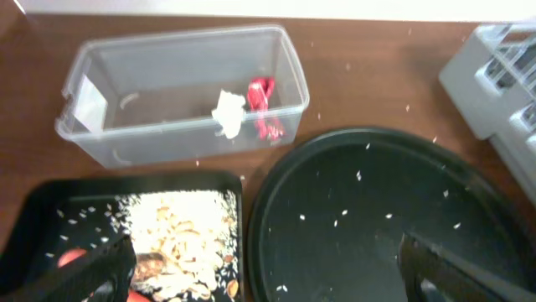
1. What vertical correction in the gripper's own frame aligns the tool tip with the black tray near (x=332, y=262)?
down 0.200 m
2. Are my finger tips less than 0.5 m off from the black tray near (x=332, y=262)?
yes
